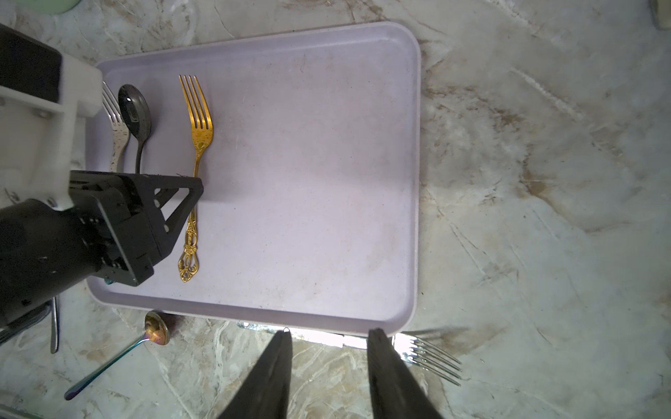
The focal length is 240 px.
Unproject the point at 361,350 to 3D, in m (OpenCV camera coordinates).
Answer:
(0.030, 0.131, 0.233)

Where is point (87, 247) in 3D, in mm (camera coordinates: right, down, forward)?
(-159, 24, 154)

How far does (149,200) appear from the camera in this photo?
0.175 m

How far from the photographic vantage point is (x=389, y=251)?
22.4cm

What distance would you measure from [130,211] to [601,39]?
1.269 ft

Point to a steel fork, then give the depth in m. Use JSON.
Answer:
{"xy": [428, 355], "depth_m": 0.220}

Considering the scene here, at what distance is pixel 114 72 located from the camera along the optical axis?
0.928ft

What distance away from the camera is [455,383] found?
216 mm

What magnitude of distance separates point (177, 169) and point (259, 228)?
0.119 metres

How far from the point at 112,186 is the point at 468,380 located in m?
0.319

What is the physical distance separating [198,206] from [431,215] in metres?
0.246

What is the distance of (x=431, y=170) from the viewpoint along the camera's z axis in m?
0.219

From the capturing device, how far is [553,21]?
0.199 m

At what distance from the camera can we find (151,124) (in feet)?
0.897

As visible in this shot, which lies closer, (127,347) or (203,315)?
(203,315)

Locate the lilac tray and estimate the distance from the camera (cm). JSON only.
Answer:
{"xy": [308, 182], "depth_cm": 23.9}

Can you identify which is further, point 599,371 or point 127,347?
point 127,347

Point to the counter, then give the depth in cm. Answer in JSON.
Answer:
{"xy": [544, 217], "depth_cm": 20.2}

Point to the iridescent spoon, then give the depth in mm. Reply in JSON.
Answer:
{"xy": [156, 329], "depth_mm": 266}

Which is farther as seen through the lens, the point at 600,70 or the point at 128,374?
the point at 128,374

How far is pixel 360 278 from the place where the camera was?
230mm
